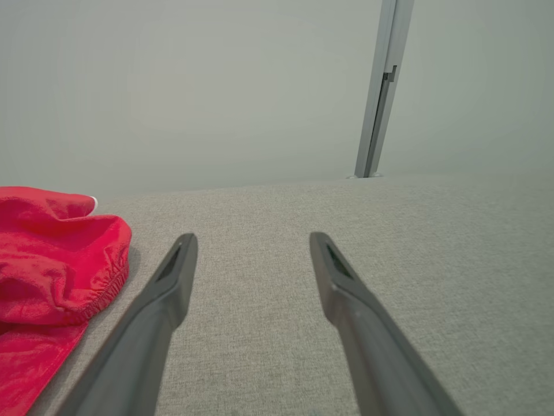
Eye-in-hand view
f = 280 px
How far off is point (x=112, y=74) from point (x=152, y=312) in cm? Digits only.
66.4
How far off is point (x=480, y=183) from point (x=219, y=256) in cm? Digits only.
41.2
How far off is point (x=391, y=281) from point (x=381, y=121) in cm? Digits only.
57.2
